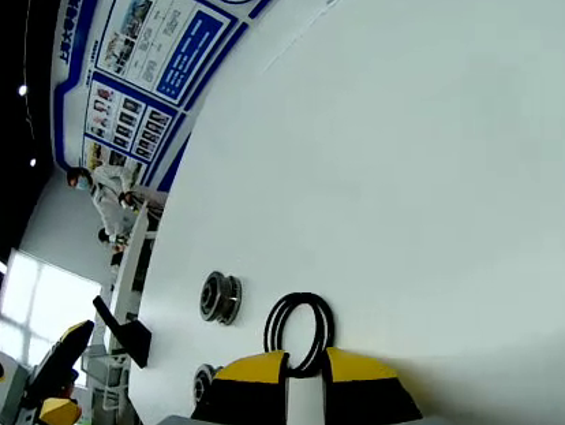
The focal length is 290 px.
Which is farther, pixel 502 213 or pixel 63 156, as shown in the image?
pixel 63 156

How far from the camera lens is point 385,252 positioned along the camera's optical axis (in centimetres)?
12.0

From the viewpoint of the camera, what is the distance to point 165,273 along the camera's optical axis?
48.1cm

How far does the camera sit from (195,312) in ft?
0.948

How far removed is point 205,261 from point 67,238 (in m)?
4.185

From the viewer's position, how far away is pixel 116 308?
1633 millimetres

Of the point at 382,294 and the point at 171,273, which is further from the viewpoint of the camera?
the point at 171,273

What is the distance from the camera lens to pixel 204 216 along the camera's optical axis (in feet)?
1.274

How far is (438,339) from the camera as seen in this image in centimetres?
8.3

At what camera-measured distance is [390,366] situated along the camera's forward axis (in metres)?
0.094

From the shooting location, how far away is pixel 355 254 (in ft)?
0.441

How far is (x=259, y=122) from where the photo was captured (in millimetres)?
342

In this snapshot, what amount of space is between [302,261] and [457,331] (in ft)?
0.331

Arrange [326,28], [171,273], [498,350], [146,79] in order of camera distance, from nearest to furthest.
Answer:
[498,350] < [326,28] < [171,273] < [146,79]

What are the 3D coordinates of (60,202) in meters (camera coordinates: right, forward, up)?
(-3.294, 3.342, 0.148)

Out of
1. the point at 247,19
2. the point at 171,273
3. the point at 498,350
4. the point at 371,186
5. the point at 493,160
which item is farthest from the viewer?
the point at 247,19

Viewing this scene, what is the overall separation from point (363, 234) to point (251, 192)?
15.9cm

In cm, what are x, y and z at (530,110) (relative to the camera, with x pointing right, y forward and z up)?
(9.6, 7.7, 4.1)

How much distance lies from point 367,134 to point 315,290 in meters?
0.094

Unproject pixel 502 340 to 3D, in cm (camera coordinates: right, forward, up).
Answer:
(6.8, 6.4, -4.0)

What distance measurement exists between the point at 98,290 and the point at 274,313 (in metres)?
4.117

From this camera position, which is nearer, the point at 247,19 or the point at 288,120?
the point at 288,120

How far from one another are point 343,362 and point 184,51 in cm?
258.6
